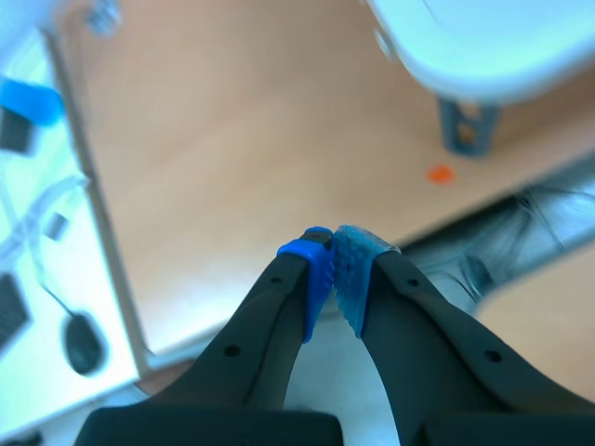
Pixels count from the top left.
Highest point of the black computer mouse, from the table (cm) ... 3.0
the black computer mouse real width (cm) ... 5.8
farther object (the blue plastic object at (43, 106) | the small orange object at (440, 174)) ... blue plastic object
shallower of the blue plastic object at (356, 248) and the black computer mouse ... blue plastic object
